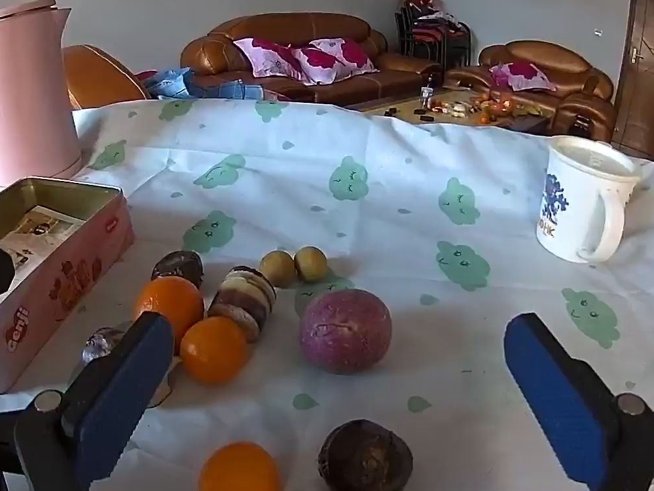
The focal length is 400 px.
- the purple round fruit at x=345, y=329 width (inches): 1.9
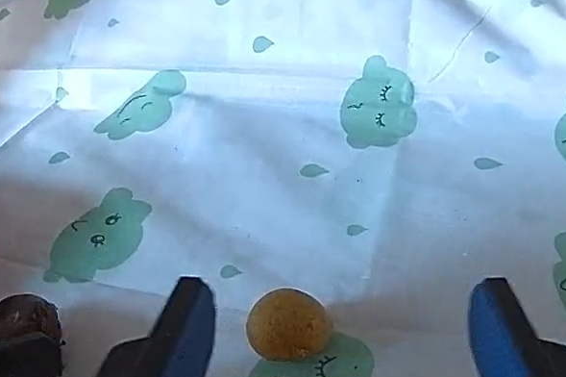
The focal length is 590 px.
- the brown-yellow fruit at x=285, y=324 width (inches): 1.1
